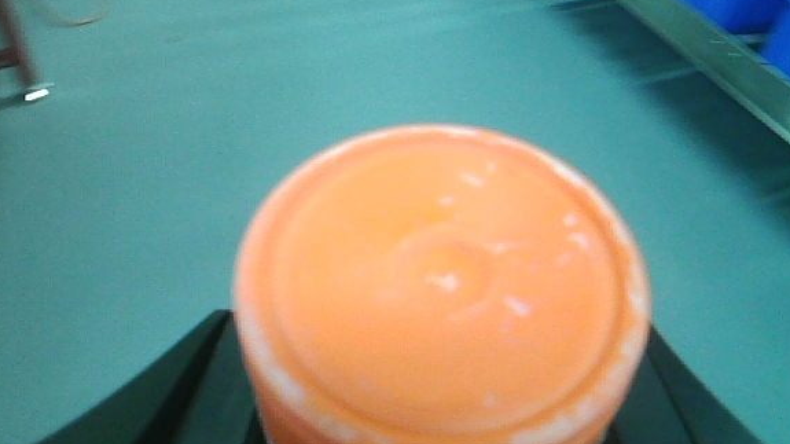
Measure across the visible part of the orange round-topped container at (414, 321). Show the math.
Physical span ≈ 5.4 cm
Opposite edges: (237, 321), (649, 321)
Apparent span = 649 − 237 = 412 px
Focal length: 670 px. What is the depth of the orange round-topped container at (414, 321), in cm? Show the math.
Distance from the camera = focal length × physical span ÷ apparent span = 670 × 5.4 ÷ 412 = 8.8 cm
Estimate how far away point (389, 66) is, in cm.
200.7
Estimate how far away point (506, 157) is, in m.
0.102
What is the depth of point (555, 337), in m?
0.085
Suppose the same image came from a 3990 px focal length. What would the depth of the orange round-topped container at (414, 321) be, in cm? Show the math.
Distance from the camera = focal length × physical span ÷ apparent span = 3990 × 5.4 ÷ 412 = 52.3 cm
